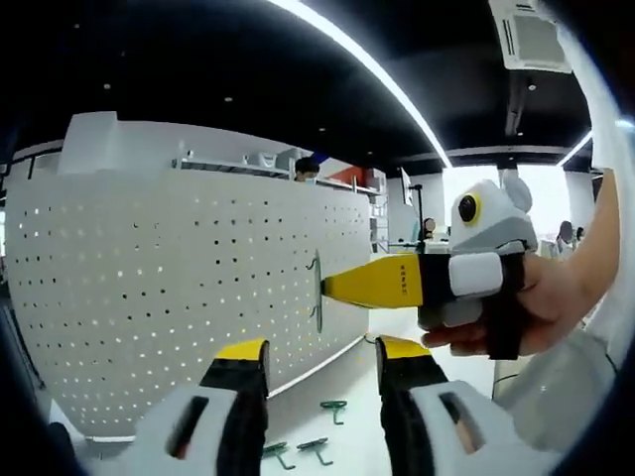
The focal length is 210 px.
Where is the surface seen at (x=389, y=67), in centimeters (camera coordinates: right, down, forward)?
(82.4, -209.6, 176.4)

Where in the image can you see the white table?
(347,436)

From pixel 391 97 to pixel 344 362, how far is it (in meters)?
3.19

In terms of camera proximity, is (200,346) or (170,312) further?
(200,346)

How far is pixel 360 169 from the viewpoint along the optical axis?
473.9 cm

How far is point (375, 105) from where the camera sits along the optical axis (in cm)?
256.3

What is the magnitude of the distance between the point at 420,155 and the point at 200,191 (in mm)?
5141

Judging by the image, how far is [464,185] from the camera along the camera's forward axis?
14.048 feet

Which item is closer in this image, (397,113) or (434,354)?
(434,354)

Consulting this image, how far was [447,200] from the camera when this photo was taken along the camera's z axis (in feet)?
15.04

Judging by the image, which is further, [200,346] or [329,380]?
[329,380]

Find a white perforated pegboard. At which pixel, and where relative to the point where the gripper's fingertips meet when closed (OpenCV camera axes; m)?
[189, 288], offset (-0.156, 0.004, 0.089)

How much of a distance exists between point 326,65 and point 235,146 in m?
1.73

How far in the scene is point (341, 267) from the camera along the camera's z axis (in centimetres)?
43.1

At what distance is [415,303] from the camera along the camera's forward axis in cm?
9.0

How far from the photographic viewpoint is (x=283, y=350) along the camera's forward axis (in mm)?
321

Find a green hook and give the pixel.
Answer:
(318,291)

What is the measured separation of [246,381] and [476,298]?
0.13 metres

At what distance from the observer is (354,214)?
1.517 ft

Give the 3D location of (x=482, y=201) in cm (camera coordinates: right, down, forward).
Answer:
(12.9, -3.2, 12.8)
